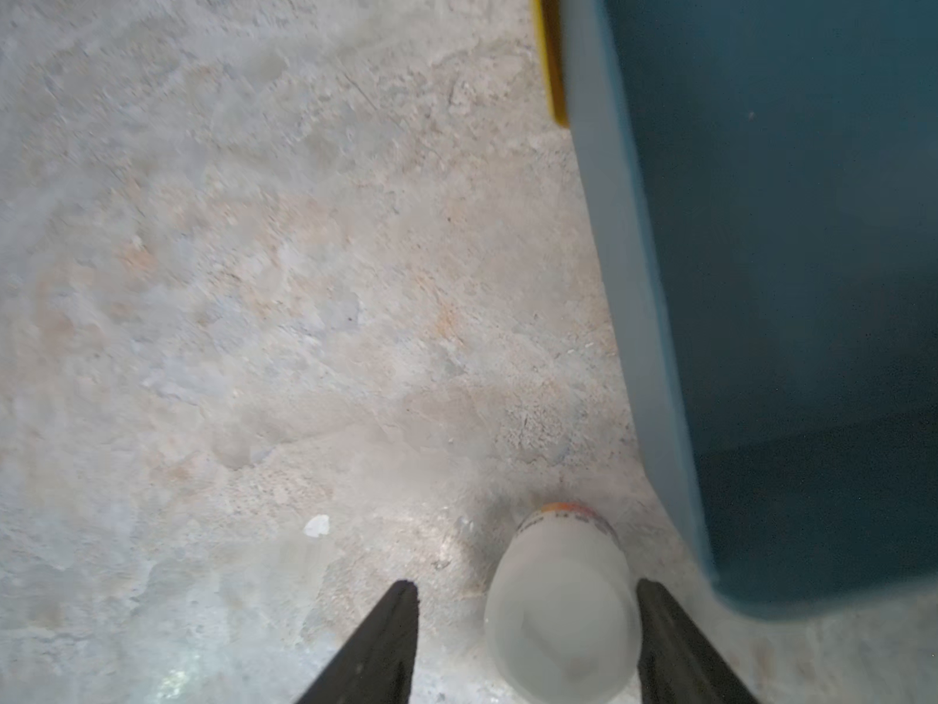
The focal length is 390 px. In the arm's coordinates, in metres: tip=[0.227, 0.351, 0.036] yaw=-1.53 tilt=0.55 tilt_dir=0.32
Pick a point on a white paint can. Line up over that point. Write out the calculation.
White paint can: pixel (564, 615)
Where the gripper would land: (531, 591)
Offset right in the picture ≈ 0.009 m
Offset up in the picture ≈ 0.003 m
Picture right, in the arm's axes = (cos(yaw), sin(yaw)) = (cos(-1.53), sin(-1.53)) = (0.041, -0.999)
Picture up, in the arm's axes = (-sin(yaw), cos(yaw)) = (0.999, 0.041)
Move = offset right × picture right + offset up × picture up = 0.009 × (0.041, -0.999) + 0.003 × (0.999, 0.041) = (0.003, -0.009) m
Target = tip + move = (0.227, 0.351) + (0.003, -0.009) = (0.230, 0.342) m
Distance to move = √(0.003² + (-0.009)²) = 0.009 m
Lined up already (within 0.02 m)? 0.009 < 0.02, so yes
